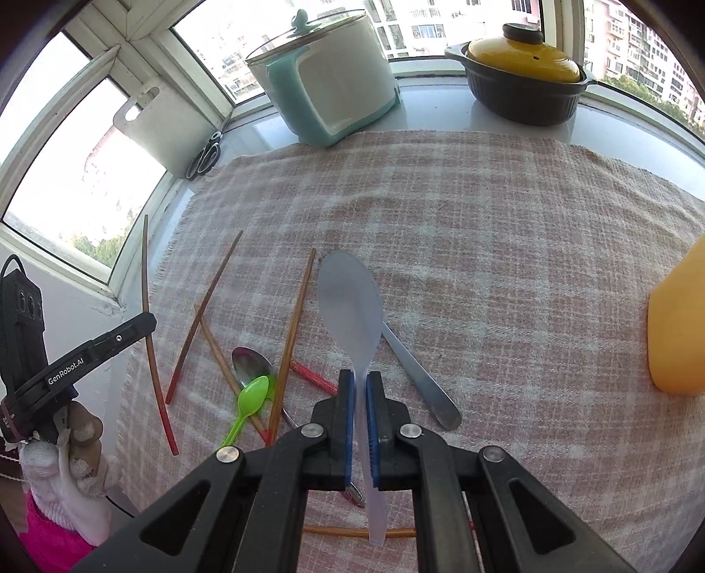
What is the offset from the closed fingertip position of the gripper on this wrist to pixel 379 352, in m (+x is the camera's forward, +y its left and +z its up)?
(0.066, -0.017, 0.003)

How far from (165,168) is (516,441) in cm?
72.0

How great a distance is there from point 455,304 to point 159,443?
361 mm

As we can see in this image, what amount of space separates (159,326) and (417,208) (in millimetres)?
349

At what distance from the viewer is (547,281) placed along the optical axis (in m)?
0.168

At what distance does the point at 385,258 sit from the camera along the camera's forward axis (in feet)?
0.720

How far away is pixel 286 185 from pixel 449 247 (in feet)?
0.685

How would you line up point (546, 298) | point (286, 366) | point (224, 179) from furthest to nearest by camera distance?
1. point (224, 179)
2. point (286, 366)
3. point (546, 298)

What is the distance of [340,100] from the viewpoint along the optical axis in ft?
0.800

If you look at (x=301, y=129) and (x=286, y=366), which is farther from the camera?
(x=301, y=129)

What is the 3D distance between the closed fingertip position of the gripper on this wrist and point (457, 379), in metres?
0.082

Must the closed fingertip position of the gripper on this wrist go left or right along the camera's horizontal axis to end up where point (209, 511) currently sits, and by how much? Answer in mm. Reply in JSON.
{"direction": "left", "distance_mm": 35}

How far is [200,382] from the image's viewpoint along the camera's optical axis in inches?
9.56

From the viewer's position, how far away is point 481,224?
7.92 inches

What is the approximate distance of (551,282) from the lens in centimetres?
16.7

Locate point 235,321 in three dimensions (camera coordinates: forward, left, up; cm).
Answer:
(25.1, 11.8, -1.4)

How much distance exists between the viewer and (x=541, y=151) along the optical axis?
7.98 inches

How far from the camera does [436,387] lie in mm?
172

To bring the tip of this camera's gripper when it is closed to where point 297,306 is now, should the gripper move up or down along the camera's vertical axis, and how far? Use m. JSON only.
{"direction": "up", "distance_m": 0.036}

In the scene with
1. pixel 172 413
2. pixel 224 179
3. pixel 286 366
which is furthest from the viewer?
pixel 224 179

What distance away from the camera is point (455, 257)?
200 mm

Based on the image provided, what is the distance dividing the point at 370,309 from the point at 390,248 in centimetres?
10.7

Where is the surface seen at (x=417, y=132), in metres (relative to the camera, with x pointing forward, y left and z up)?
(0.261, -0.073, 0.201)

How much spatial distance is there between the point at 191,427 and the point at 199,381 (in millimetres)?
53

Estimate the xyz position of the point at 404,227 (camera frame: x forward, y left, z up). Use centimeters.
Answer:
(22.4, -4.3, 6.8)

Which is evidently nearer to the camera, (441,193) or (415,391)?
(415,391)

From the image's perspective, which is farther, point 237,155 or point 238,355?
point 237,155
